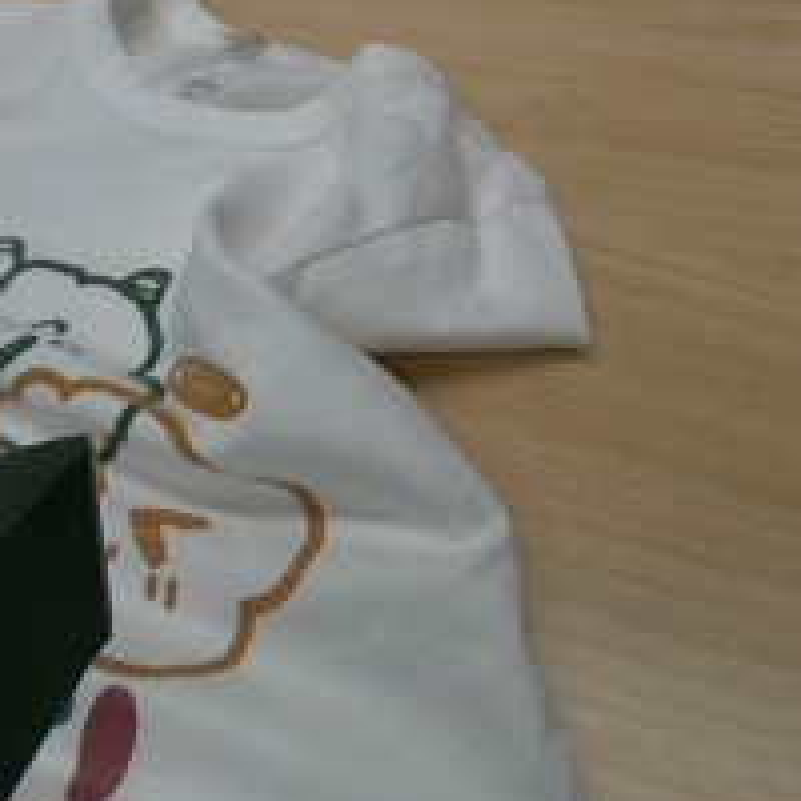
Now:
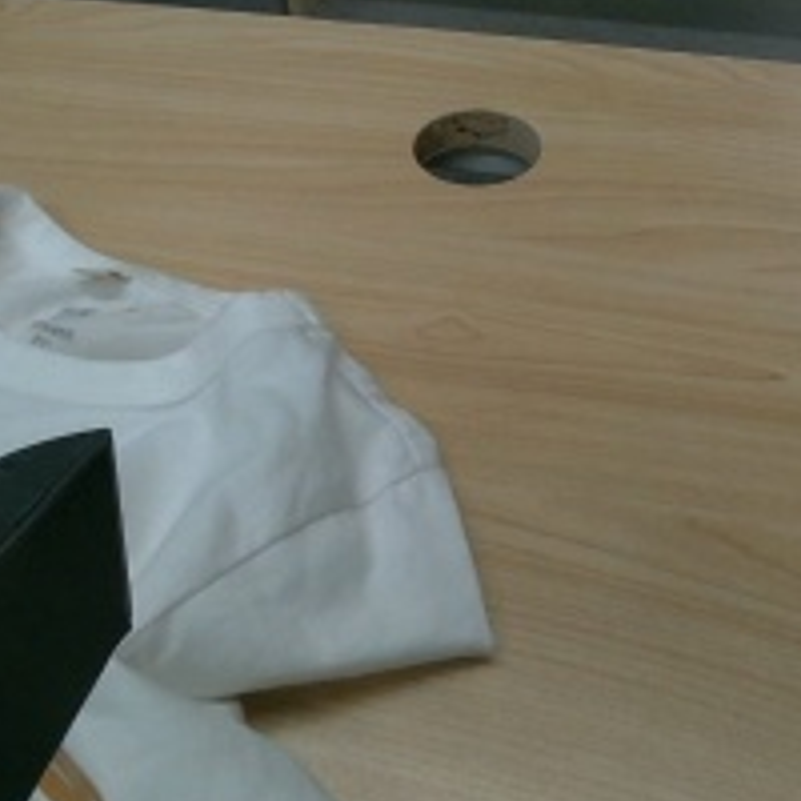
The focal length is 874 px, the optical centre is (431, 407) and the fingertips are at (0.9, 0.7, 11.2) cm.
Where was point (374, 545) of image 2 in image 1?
[485, 253]
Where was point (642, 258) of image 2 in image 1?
[758, 45]
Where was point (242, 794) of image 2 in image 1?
[362, 397]
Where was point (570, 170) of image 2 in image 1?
out of view
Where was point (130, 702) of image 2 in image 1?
[268, 309]
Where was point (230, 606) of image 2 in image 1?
[356, 271]
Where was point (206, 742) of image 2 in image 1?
[333, 352]
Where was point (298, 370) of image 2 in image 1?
[422, 101]
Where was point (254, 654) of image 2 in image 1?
[376, 311]
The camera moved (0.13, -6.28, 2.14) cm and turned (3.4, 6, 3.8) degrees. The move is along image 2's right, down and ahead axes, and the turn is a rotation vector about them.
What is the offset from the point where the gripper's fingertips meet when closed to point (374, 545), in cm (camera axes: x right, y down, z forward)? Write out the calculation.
In image 1: (485, 253)
Lens distortion: small
Corrected for the turn = (485, 253) rotated by (-3.4, -6, -3.8) degrees = (385, 306)
Parallax in y = 306 - 545 = -239 px
Pixels from centre = 306 - 407 = -101 px
Depth = (focal length * move down - pixels from centre * move ahead) / parallax = (874 * (-6.28) - (-101) * 2.14) / (-239) = (-5488.72 - (-216.14)) / (-239) = -5272.58 / (-239) = 22.1 cm
Right of the camera = (x - centre x) * depth / focal length = (374 - 431) * 22.1 / 874 = -1.4 cm
Down from the camera = (y - centre y) * depth / focal length = (545 - 407) * 22.1 / 874 = 3.5 cm
Offset = (right, down, depth) - fingertips = (-1.4, 3.5, 22.1) - (0.9, 0.7, 11.2) = (-2.3, 2.8, 10.9) cm
Between the fingers? no
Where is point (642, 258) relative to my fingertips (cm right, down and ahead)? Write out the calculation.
In image 1: (758, 45)
Lens distortion: small
Corrected for the turn = (758, 45) rotated by (-3.4, -6, -3.8) degrees = (630, 98)
Parallax in y = 98 - 258 = -160 px
Pixels from centre = 98 - 407 = -309 px
Depth = (focal length * move down - pixels from centre * move ahead) / parallax = (874 * (-6.28) - (-309) * 2.14) / (-160) = (-5488.72 - (-661.26)) / (-160) = -4827.46 / (-160) = 30.2 cm
Right of the camera = (x - centre x) * depth / focal length = (642 - 431) * 30.2 / 874 = 7.3 cm
Down from the camera = (y - centre y) * depth / focal length = (258 - 407) * 30.2 / 874 = -5.1 cm
Offset = (right, down, depth) - fingertips = (7.3, -5.1, 30.2) - (0.9, 0.7, 11.2) = (6.4, -5.8, 19.0) cm
Between the fingers? no
